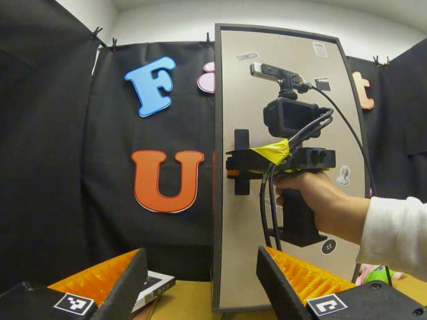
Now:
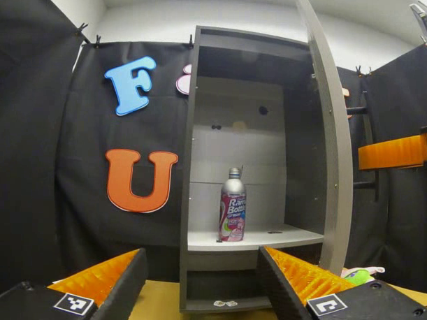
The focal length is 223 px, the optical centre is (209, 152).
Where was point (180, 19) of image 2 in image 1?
[195, 18]
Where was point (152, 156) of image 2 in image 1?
[178, 155]
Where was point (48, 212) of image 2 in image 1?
[75, 216]
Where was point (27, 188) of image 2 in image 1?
[53, 193]
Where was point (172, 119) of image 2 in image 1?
[196, 118]
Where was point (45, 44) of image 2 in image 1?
[61, 49]
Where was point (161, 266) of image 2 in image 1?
[193, 265]
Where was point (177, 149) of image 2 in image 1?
[204, 148]
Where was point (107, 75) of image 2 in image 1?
[128, 77]
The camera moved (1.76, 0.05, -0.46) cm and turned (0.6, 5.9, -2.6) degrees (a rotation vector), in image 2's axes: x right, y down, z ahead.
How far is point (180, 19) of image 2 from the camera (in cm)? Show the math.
Same point in image 1: (195, 18)
Lens distortion: too large to triangulate
Estimated depth ≈ 164.3 cm
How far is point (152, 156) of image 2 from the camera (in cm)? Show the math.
Same point in image 1: (178, 155)
Lens distortion: small
Without the rotation = (178, 155) rotated by (-0.6, -5.9, 2.6) degrees = (154, 155)
Shift in x = 154 - 152 = 2 px, too small to triangulate
Estimated depth ≈ 89.7 cm
